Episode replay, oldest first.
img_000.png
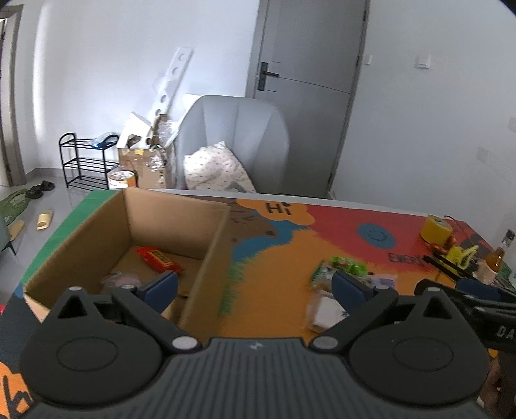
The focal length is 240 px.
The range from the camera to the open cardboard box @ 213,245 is 9 inches.
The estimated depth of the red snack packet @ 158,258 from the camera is 12 inches.
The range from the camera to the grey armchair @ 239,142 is 41 inches.
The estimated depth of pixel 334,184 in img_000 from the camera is 82 inches.
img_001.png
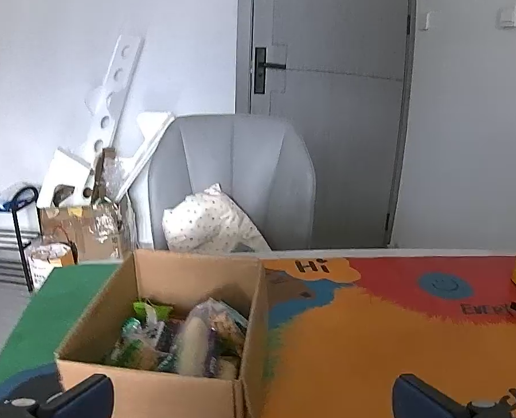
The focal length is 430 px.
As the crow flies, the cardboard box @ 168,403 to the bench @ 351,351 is 10 inches.
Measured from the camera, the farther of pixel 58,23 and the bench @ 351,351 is pixel 58,23.
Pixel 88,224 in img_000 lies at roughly 9 inches from the camera.
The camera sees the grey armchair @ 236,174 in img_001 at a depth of 50 inches.
